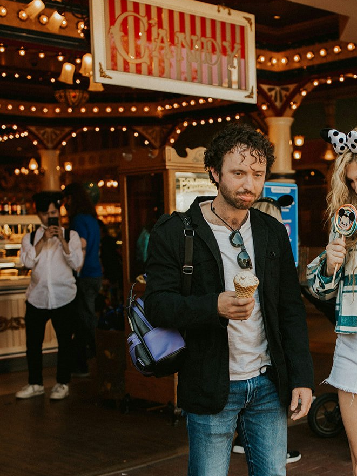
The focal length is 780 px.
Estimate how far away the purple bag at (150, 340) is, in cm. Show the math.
Opposite edges: (131, 290), (176, 372)
Real size ≈ 32.3 cm
Apparent size = √((176 − 131)² + (372 − 290)²) = 94 px
Depth = focal length × real size / apparent size = 780 × 32.3 / 94 = 268.0 cm
